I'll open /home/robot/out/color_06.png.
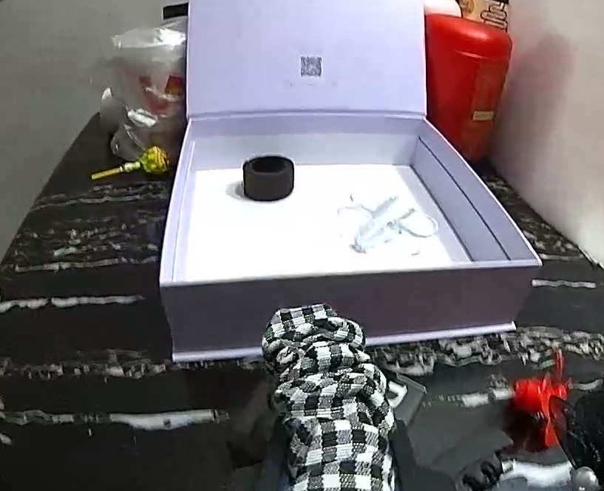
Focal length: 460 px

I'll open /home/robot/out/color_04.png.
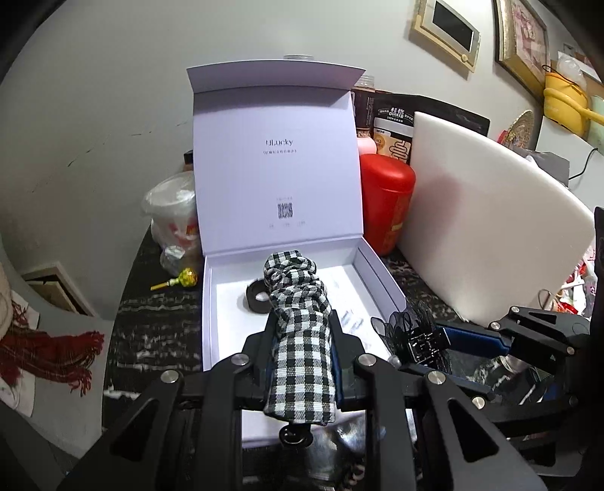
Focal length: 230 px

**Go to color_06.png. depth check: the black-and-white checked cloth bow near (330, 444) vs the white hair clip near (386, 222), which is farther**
The white hair clip lies farther out.

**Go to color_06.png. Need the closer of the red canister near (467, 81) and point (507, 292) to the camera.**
The nearer one is point (507, 292).

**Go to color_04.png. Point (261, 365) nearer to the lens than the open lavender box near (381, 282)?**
yes

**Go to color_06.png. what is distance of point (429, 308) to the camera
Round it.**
Roughly 10 inches.

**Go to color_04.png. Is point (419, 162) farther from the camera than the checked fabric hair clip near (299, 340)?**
yes

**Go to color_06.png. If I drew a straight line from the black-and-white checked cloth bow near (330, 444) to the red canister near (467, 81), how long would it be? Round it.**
I get 16 inches.

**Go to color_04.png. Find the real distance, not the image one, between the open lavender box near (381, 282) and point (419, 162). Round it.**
Just about 8 inches.

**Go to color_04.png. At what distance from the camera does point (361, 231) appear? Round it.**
It's about 13 inches away.

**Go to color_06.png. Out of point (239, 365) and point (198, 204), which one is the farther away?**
Point (198, 204) is more distant.

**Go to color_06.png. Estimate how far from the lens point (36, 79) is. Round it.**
22 inches from the camera.

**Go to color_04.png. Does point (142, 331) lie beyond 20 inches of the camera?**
no

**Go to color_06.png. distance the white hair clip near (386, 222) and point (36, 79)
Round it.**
approx 22 inches

